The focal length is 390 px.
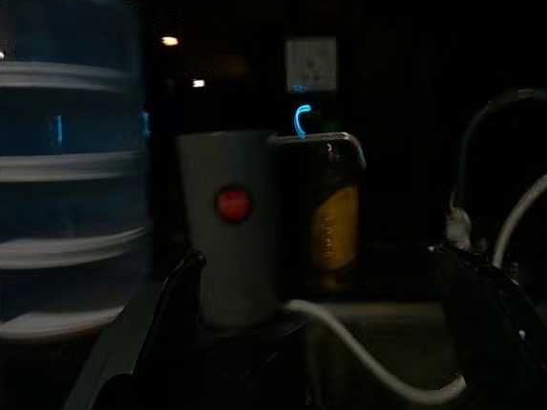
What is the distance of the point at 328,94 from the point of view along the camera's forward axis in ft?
2.097

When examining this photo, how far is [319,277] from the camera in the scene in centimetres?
62.3

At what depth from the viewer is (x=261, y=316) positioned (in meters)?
0.485

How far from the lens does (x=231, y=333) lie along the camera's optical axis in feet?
1.548

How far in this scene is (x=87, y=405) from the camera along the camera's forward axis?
61mm

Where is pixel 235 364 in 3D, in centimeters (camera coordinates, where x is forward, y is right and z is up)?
(40.7, -4.0, -16.9)

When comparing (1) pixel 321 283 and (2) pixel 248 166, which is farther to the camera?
(1) pixel 321 283

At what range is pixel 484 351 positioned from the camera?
0.257 feet

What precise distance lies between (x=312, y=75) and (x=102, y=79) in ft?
1.051

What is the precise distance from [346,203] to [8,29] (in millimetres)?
485

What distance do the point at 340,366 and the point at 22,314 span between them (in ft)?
1.396

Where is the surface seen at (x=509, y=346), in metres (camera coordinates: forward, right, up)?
(0.071, 0.044, -0.026)

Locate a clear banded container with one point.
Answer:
(56, 168)

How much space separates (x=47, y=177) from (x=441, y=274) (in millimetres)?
455

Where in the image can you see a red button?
(233, 203)

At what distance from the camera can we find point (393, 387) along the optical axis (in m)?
0.531

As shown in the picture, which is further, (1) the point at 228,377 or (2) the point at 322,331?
(2) the point at 322,331

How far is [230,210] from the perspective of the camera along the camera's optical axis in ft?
1.479

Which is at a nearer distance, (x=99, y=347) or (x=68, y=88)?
(x=99, y=347)
